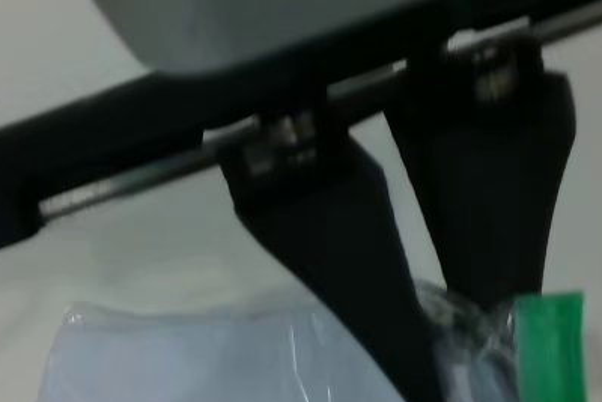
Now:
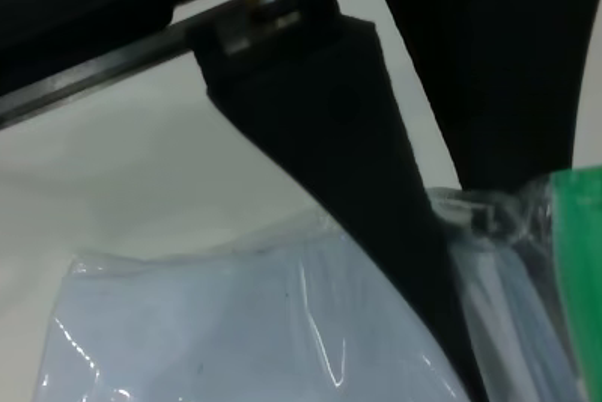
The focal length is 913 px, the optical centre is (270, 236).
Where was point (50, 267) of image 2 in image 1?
[53, 301]
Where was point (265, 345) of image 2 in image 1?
[258, 389]
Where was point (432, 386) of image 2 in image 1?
out of view
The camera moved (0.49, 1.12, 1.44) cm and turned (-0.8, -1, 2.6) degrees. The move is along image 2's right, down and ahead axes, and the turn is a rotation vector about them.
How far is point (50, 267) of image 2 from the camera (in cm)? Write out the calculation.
Match in image 1: (53, 301)
Lens distortion: small
Corrected for the turn = (53, 301) rotated by (0.8, 1, -2.6) degrees = (73, 297)
Disparity in y = 297 − 267 = 30 px
Pixels from centre = 297 − 236 = 61 px
Depth = (focal length × move down − pixels from centre × move ahead) ÷ disparity = (913 × 1.12 − 61 × 1.44) ÷ 30 = (1022.56 − 87.84) ÷ 30 = 934.72 ÷ 30 = 31.2 cm
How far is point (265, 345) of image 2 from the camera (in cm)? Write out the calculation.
Match in image 1: (258, 389)
Lens distortion: small
Corrected for the turn = (258, 389) rotated by (0.8, 1, -2.6) degrees = (281, 376)
Disparity in y = 376 − 345 = 31 px
Pixels from centre = 376 − 236 = 140 px
Depth = (focal length × move down − pixels from centre × move ahead) ÷ disparity = (913 × 1.12 − 140 × 1.44) ÷ 31 = (1022.56 − 201.6) ÷ 31 = 820.96 ÷ 31 = 26.5 cm
